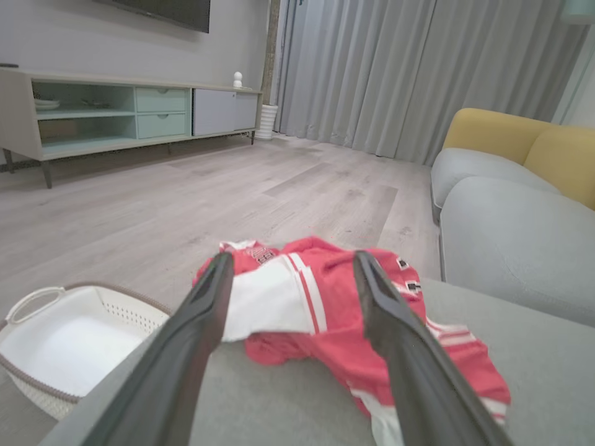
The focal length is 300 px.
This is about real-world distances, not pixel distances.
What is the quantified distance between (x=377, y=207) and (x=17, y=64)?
2.05 m

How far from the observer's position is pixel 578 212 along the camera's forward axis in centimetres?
106.4

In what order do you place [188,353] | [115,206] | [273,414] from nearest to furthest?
[188,353] → [273,414] → [115,206]

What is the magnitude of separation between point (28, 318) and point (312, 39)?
3877mm

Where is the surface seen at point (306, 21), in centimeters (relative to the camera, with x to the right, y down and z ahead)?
(10.3, -232.0, 355.3)

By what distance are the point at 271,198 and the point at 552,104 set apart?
311.0 cm

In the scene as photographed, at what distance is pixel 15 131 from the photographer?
1304 mm

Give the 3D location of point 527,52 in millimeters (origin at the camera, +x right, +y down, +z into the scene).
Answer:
(2217, -1653, 2935)

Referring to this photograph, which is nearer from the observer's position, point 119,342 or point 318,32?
point 119,342

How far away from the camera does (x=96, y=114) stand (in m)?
1.53

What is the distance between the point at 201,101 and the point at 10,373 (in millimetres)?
2025

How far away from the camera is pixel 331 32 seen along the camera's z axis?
349.8 cm

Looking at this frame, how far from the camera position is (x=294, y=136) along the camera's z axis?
155.32 inches

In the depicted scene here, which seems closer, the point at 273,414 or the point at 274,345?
the point at 273,414

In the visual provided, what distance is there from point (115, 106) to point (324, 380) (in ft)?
6.53

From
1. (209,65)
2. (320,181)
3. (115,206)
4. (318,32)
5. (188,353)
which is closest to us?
(188,353)

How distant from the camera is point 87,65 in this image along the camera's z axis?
172.3 cm

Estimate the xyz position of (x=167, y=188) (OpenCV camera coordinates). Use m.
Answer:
(-0.719, -0.193, 1.662)

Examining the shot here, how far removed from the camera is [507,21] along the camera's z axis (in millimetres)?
2919

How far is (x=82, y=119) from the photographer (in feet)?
5.54

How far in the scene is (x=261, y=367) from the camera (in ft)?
0.91

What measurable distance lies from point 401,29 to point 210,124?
93.11 inches

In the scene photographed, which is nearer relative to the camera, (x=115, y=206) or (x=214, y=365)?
(x=214, y=365)
